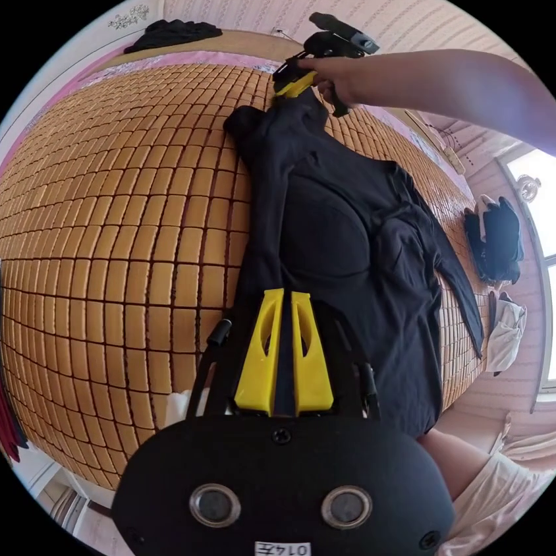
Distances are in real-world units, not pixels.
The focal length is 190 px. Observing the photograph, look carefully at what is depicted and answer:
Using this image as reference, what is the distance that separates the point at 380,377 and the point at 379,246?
19.1 cm

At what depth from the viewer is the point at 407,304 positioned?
25.1 cm

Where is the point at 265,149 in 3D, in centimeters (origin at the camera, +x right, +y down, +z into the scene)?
(-1.8, -17.2, 21.8)

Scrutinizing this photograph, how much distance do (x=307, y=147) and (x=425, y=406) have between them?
525 millimetres

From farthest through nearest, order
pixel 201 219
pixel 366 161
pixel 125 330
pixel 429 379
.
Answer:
pixel 366 161, pixel 429 379, pixel 201 219, pixel 125 330

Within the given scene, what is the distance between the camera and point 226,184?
0.703 feet

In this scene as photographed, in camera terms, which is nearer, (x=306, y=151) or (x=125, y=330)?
(x=125, y=330)

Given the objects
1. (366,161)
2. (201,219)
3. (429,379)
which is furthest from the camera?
(366,161)

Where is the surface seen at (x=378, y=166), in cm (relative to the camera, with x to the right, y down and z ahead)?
(21.8, -25.0, 33.5)

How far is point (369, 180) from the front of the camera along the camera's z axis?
304mm

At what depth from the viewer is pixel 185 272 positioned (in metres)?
0.175

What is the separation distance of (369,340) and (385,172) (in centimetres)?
36.7

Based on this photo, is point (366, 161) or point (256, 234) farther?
point (366, 161)

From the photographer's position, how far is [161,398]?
0.456ft

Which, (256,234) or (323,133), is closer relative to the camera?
(256,234)

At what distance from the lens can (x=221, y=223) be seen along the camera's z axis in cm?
20.1

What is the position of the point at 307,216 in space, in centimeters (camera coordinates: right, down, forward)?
(3.5, -7.3, 21.2)

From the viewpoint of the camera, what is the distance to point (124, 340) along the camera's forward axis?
14.2 cm

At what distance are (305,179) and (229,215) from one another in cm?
11.6

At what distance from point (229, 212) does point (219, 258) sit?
59mm

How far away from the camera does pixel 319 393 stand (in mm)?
60

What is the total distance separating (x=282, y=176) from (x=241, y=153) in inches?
2.87

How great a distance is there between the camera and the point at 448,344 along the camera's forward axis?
299 millimetres
